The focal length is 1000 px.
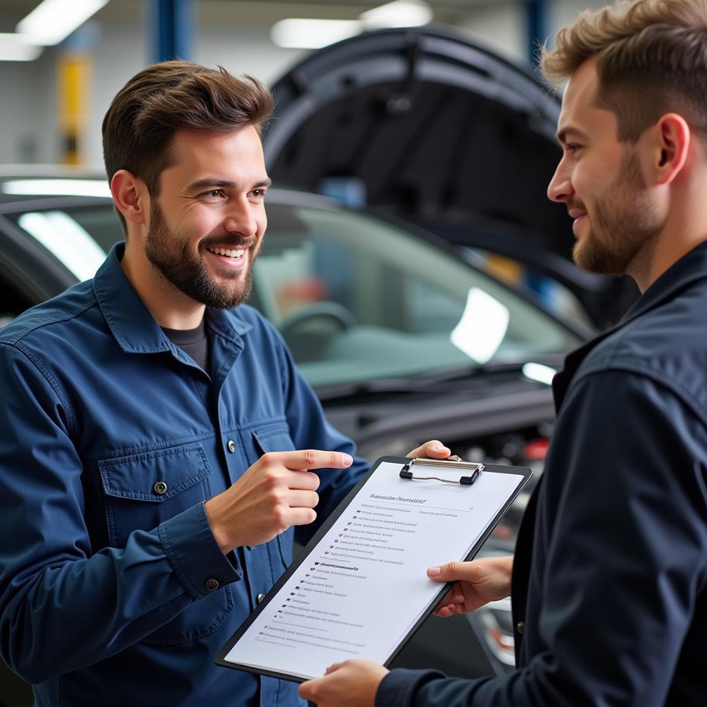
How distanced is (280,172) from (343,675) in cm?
266

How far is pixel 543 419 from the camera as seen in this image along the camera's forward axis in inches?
112

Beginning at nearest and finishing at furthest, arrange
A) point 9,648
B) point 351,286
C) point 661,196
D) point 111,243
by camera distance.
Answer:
1. point 661,196
2. point 9,648
3. point 111,243
4. point 351,286

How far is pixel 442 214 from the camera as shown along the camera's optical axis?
423cm

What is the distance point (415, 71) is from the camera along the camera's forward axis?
345 centimetres

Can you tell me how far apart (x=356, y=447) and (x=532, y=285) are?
491 cm

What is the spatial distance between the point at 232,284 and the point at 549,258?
7.84 feet

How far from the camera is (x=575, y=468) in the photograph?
3.54ft

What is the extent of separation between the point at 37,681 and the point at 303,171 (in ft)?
8.67

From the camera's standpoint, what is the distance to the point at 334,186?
508 cm

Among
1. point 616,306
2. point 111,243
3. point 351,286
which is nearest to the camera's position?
point 111,243

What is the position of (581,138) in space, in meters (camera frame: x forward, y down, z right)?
(1.25, -0.27, 0.29)

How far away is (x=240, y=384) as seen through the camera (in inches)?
70.9

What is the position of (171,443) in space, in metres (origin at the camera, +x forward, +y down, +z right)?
(1.62, 0.15, -0.29)

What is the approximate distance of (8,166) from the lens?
3184mm

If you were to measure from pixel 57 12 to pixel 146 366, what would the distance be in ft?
41.3

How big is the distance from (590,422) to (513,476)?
1.63 ft

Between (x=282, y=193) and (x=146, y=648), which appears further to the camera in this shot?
(x=282, y=193)

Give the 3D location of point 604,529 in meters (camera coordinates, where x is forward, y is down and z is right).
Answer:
(1.04, 0.18, 0.26)

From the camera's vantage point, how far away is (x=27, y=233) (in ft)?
8.00

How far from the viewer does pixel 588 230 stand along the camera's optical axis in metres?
1.26

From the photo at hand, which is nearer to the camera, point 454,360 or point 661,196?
point 661,196

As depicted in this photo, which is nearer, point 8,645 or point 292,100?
point 8,645
